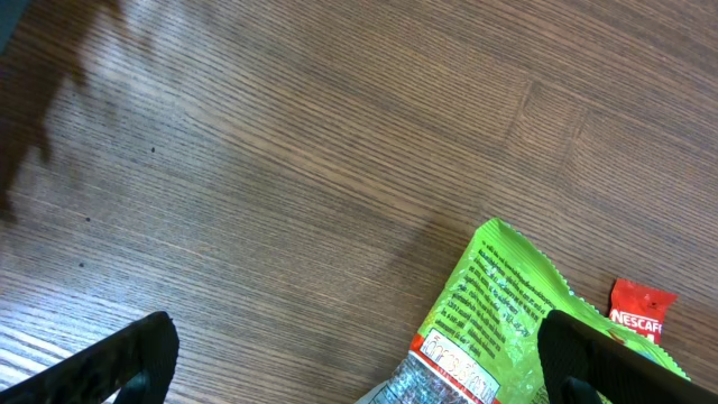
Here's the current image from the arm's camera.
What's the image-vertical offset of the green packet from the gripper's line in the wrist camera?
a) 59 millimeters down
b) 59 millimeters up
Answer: a
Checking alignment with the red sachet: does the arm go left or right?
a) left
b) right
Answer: b
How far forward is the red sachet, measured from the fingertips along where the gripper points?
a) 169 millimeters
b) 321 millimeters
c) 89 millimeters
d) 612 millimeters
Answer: c
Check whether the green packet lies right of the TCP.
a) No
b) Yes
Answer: b
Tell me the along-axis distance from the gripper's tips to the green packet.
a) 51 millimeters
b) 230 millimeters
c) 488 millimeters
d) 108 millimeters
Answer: a
